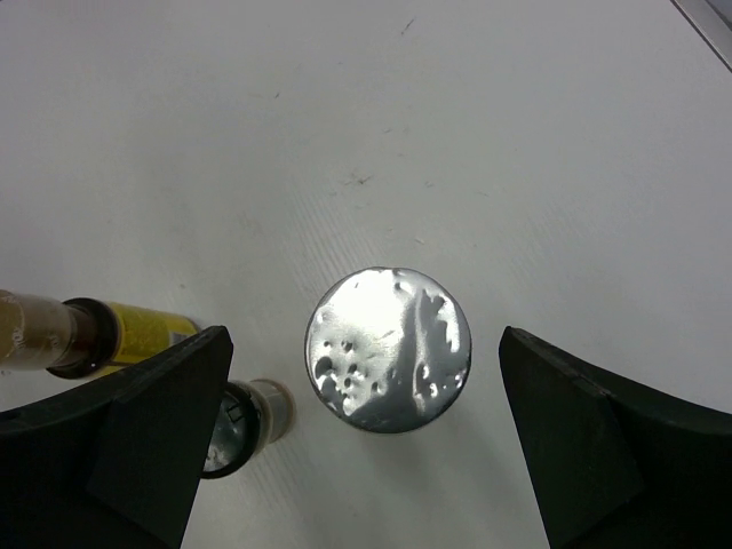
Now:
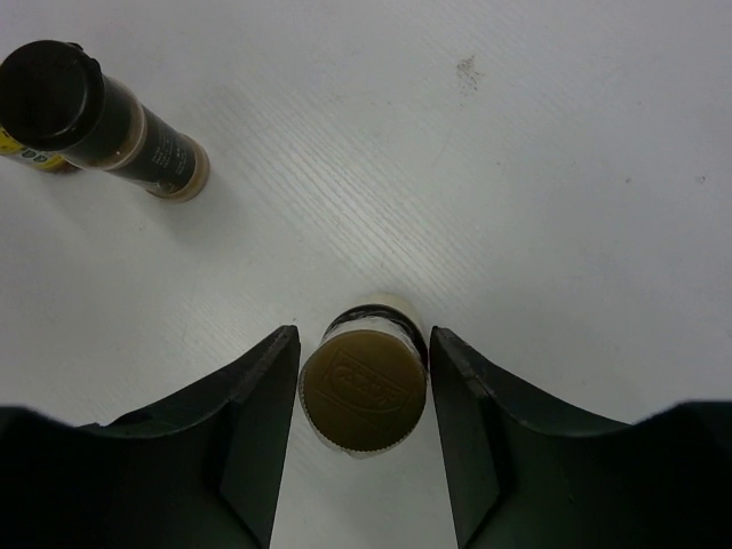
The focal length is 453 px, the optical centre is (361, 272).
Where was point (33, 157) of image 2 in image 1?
hidden
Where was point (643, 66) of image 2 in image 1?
hidden
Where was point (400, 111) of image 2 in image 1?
[474, 424]
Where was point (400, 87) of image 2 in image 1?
[480, 403]
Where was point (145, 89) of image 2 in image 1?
[260, 329]
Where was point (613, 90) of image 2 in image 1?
hidden
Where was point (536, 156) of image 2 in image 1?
hidden
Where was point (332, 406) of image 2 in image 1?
moved
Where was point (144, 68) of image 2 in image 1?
[265, 310]
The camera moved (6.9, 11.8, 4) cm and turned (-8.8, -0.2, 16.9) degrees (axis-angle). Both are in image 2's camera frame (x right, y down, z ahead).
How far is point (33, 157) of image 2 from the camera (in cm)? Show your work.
In image 1: hidden, so can't triangulate
Depth ≈ 23.9 cm
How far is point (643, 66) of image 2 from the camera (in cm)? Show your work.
In image 1: hidden, so can't triangulate
Depth ≈ 24.6 cm
